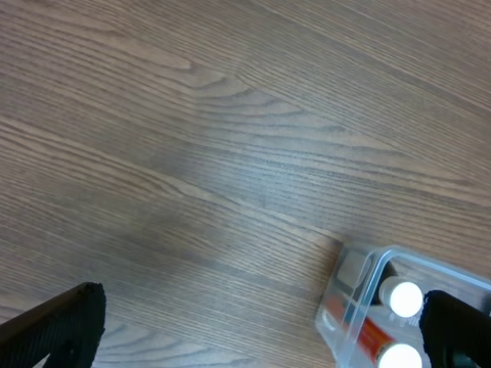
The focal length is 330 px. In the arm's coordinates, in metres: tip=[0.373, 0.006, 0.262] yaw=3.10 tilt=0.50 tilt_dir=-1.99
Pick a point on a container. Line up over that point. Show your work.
Container: at (370, 267)
Going straight down, the gripper lands at: (212, 217)
Error right in the picture ≈ 0.145 m
Error up in the picture ≈ -0.041 m
Picture right, in the arm's axes = (cos(yaw), sin(yaw)) = (cos(3.10), sin(3.10)) = (-0.999, 0.042)
Picture up, in the arm's axes = (-sin(yaw), cos(yaw)) = (-0.042, -0.999)
Move = error right · picture right + error up · picture up = 0.145 · (-0.999, 0.042) + (-0.041) · (-0.042, -0.999) = (-0.143, 0.047) m
Target = tip + move = (0.373, 0.006) + (-0.143, 0.047) = (0.230, 0.053) m
Distance to move = √((-0.143)² + 0.047²) = 0.151 m
Lined up before the move (within 0.02 m)? 0.151 ≥ 0.02, so no
